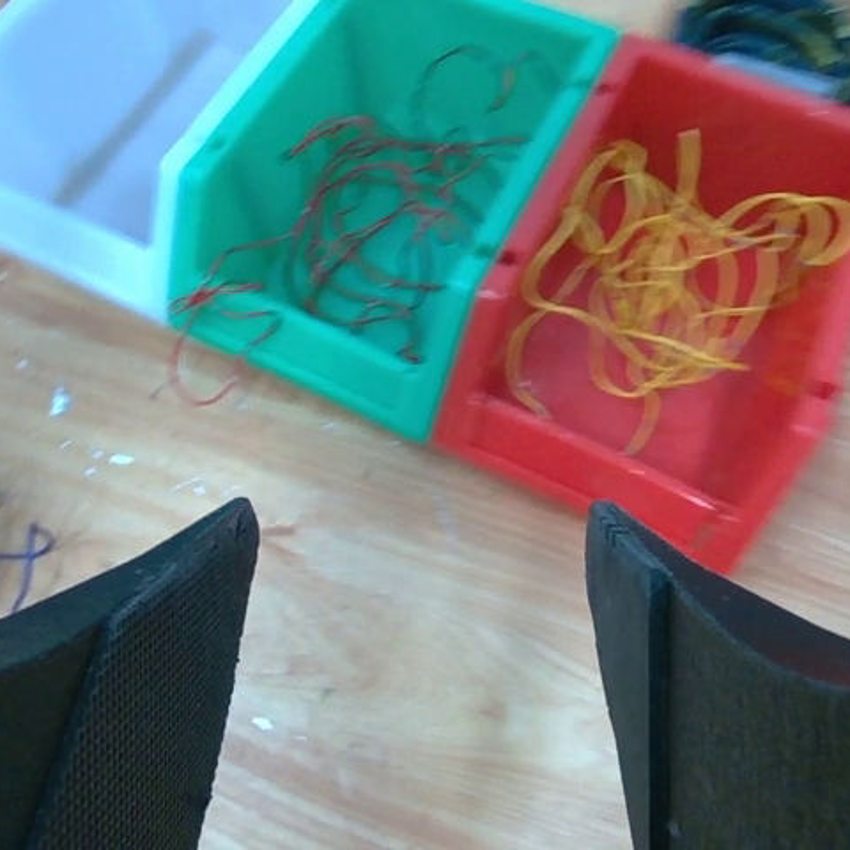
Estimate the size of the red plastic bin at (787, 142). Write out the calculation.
Physical size ≈ 17.6 cm
Edge pixels: (591, 502), (775, 88)
Apparent size = sqrt((775 - 591)^2 + (502 - 88)^2) = 453 px
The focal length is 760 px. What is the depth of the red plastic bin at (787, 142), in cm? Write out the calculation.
Distance = focal length * physical size / apparent size = 760 * 17.6 / 453 = 29.5 cm
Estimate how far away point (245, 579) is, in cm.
13.9
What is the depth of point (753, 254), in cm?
33.1
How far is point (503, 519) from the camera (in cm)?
30.9
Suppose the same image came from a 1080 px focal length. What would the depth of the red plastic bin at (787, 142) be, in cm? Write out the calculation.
Distance = focal length * physical size / apparent size = 1080 * 17.6 / 453 = 42.0 cm
